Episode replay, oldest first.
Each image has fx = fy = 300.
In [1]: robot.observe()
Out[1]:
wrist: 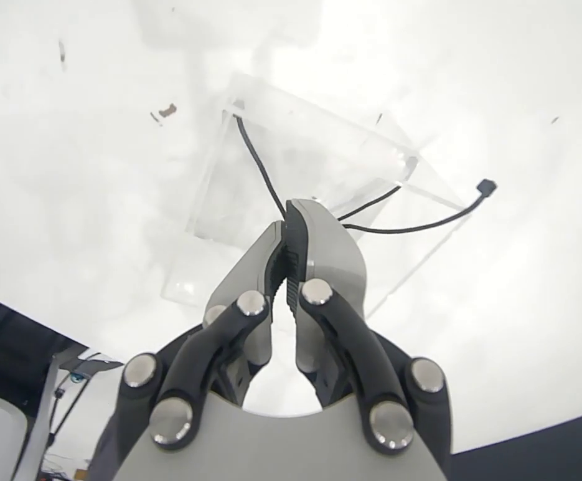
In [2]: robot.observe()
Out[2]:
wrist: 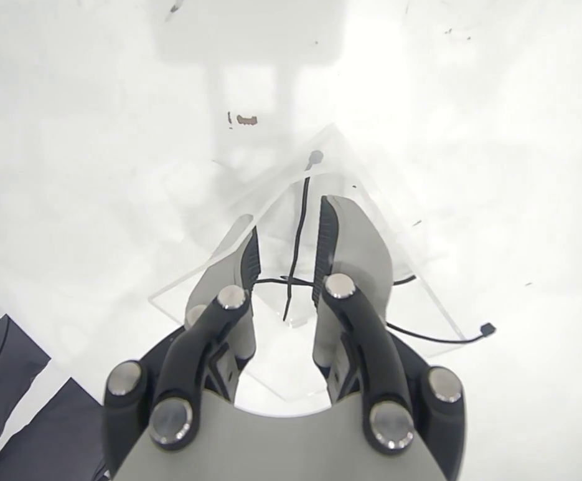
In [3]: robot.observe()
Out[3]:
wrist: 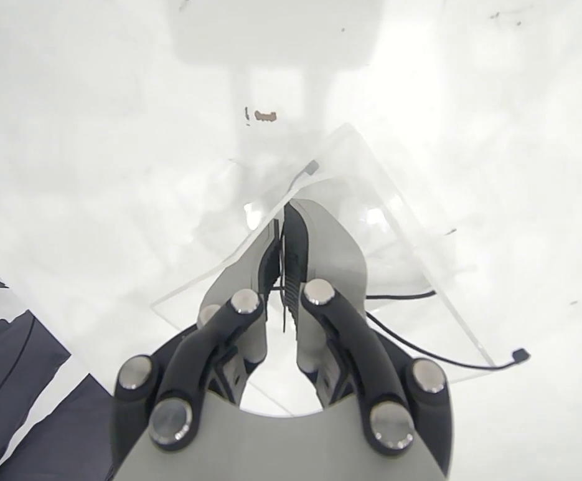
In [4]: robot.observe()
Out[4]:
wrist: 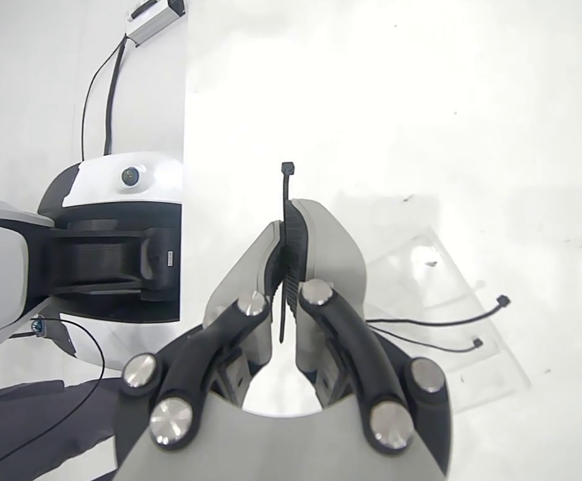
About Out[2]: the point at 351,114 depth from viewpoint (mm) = 108
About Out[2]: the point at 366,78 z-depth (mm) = 101
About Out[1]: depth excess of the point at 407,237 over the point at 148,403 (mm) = 93
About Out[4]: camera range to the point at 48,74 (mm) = 1353
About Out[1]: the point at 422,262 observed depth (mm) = 169
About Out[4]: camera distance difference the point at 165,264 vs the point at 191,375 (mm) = 740
